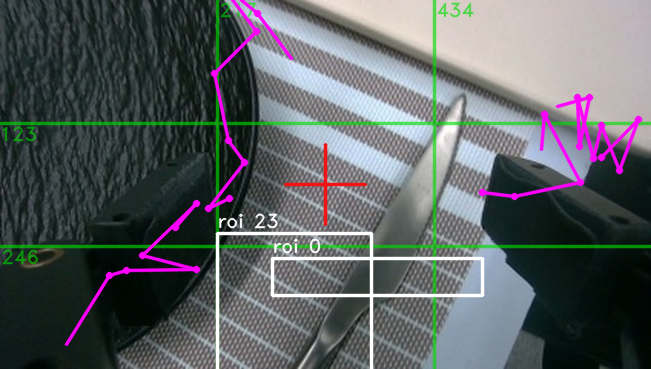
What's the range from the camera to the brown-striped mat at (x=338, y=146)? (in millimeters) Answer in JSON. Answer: {"answer_mm": 159}
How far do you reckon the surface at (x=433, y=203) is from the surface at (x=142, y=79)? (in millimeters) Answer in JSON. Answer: {"answer_mm": 149}
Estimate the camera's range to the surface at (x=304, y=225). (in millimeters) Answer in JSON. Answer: {"answer_mm": 154}
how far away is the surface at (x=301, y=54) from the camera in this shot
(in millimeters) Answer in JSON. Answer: {"answer_mm": 169}
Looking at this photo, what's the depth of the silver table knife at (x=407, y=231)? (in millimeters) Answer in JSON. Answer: {"answer_mm": 148}
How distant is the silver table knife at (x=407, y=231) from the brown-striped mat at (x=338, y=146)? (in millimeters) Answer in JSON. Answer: {"answer_mm": 50}
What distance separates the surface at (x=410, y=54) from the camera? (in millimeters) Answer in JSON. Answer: {"answer_mm": 160}
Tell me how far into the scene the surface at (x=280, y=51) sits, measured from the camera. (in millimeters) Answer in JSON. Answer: {"answer_mm": 170}
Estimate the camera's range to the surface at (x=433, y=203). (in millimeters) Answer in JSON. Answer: {"answer_mm": 149}
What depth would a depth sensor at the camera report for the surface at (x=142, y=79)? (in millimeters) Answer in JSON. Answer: {"answer_mm": 159}
